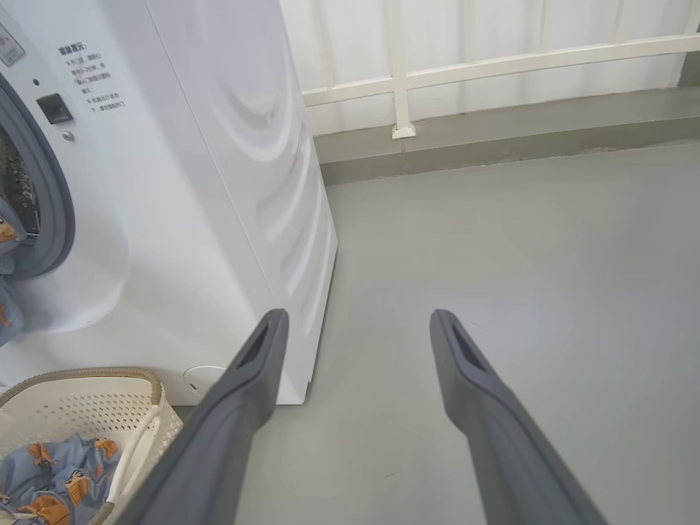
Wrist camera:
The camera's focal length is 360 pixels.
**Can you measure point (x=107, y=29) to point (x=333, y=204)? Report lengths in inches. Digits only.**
30.7

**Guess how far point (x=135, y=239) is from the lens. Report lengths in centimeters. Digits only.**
33.7

